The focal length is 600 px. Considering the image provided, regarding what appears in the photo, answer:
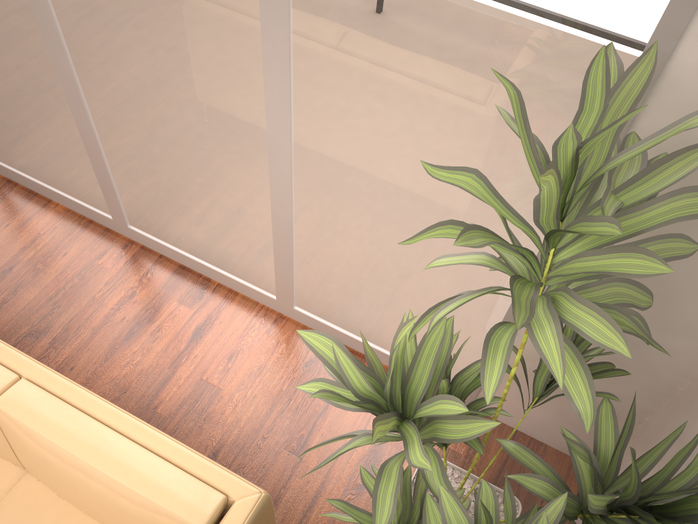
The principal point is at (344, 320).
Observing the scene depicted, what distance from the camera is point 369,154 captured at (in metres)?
1.98

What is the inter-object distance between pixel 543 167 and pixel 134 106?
1765 millimetres

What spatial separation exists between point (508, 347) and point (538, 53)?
2.44ft

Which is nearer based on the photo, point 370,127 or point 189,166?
point 370,127

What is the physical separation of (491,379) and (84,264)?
103 inches

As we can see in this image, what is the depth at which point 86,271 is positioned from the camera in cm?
318

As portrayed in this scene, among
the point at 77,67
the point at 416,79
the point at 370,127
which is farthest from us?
the point at 77,67

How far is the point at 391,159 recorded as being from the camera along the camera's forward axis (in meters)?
1.95

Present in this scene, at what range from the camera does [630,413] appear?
1.46 metres

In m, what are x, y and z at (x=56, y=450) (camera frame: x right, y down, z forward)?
(-0.87, 0.39, 1.82)

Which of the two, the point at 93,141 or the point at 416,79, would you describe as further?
the point at 93,141

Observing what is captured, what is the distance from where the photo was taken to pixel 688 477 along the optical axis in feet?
4.30

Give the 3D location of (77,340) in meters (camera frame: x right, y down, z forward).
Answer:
(-1.31, 0.10, 2.95)

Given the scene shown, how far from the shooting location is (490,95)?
161 cm

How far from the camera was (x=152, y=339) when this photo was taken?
298 centimetres

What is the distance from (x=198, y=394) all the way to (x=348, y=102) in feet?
5.18

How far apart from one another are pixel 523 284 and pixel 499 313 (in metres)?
1.08

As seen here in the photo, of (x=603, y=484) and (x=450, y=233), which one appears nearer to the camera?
(x=450, y=233)

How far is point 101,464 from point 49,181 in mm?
2078

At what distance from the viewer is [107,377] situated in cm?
285

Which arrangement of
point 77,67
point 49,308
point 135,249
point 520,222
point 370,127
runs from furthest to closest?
1. point 135,249
2. point 49,308
3. point 77,67
4. point 370,127
5. point 520,222

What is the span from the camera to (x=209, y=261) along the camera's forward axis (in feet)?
10.0

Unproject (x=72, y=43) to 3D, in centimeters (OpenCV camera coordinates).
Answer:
(-103, -105, 229)
